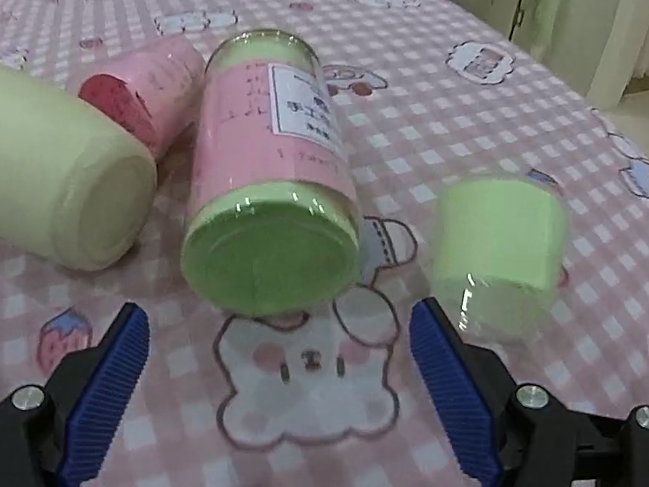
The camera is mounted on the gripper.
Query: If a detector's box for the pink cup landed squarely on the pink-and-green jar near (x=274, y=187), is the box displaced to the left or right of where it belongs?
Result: Right
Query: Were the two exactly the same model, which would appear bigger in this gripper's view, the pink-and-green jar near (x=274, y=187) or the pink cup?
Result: The pink-and-green jar
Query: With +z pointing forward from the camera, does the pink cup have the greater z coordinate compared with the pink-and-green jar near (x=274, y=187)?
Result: Yes
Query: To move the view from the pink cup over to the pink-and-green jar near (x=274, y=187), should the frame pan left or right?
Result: Right
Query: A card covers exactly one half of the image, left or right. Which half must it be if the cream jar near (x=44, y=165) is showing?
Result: Right
